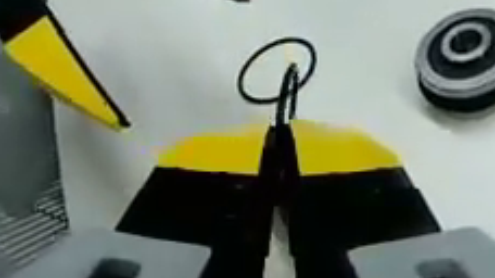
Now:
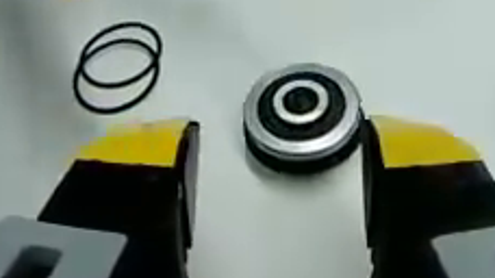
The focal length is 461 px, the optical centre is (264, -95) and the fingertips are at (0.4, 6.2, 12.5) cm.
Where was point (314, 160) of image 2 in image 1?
[486, 94]
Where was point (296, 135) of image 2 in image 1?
[464, 74]
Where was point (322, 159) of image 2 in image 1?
[492, 92]
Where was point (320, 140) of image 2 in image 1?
[487, 73]
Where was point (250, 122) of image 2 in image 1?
[423, 69]
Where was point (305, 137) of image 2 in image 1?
[473, 74]
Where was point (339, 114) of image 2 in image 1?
out of view
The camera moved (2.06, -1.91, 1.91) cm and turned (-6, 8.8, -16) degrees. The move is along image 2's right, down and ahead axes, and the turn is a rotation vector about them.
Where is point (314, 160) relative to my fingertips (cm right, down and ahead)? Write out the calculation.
In image 1: (486, 94)
Lens distortion: significant, but it mostly cancels in the depth
Without the rotation = (486, 94) rotated by (6, -8.8, 16) degrees = (350, 72)
Parallax in y = 72 - 160 = -88 px
Pixels from centre = 72 - (-95) = 167 px
Depth = (focal length * move down - pixels from centre * move ahead) / parallax = (461 * (-1.91) - 167 * 1.91) / (-88) = (-880.51 - 318.97) / (-88) = -1199.48 / (-88) = 13.6 cm
Right of the camera: about 1.7 cm
Down from the camera: about 8.5 cm
From the fingertips = (right, down, depth) - fingertips = (1.7, 8.5, 13.6) - (0.4, 6.2, 12.5) = (1.3, 2.3, 1.1) cm
Would closing now pinch that exact spot? no
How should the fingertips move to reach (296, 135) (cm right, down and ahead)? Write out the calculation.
In image 1: (464, 74)
Lens distortion: significant, but it mostly cancels in the depth
Without the rotation = (464, 74) rotated by (6, -8.8, 16) degrees = (337, 50)
Parallax in y = 50 - 135 = -85 px
Pixels from centre = 50 - (-95) = 145 px
Depth = (focal length * move down - pixels from centre * move ahead) / parallax = (461 * (-1.91) - 145 * 1.91) / (-85) = (-880.51 - 276.95) / (-85) = -1157.46 / (-85) = 13.6 cm
Right of the camera: about 1.0 cm
Down from the camera: about 7.5 cm
From the fingertips = (right, down, depth) - fingertips = (1.0, 7.5, 13.6) - (0.4, 6.2, 12.5) = (0.6, 1.3, 1.1) cm
Would closing now pinch that exact spot? maybe
